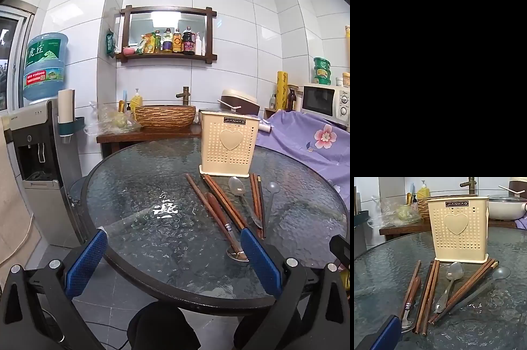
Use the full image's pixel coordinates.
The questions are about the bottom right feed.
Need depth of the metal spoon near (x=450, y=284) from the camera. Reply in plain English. The distance between the lens and the metal spoon near (x=450, y=284) is 32.9 cm.
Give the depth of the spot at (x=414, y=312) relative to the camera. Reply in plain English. The camera is separated from the spot at (x=414, y=312) by 27.0 cm.
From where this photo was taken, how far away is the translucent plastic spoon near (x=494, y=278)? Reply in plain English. Relative to the camera, the translucent plastic spoon near (x=494, y=278) sits at a depth of 34.3 cm.
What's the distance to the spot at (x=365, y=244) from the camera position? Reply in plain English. The depth of the spot at (x=365, y=244) is 113.4 cm.
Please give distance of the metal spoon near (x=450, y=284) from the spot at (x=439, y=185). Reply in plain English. The actual distance between the metal spoon near (x=450, y=284) and the spot at (x=439, y=185) is close to 114.8 cm.
